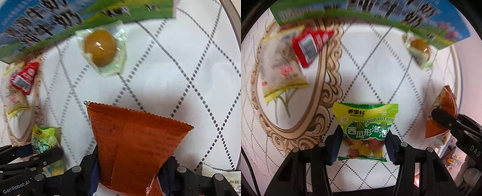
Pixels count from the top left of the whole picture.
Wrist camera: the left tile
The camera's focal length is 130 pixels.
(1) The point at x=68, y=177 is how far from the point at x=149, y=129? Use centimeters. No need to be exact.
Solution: 6 cm
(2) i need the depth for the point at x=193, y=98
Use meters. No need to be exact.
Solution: 0.11 m
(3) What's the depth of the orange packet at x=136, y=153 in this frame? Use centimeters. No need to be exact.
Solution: 8 cm
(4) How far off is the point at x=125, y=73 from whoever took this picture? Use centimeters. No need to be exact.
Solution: 13 cm
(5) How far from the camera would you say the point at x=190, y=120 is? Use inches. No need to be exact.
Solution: 4 in
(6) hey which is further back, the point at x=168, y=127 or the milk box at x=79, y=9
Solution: the milk box at x=79, y=9
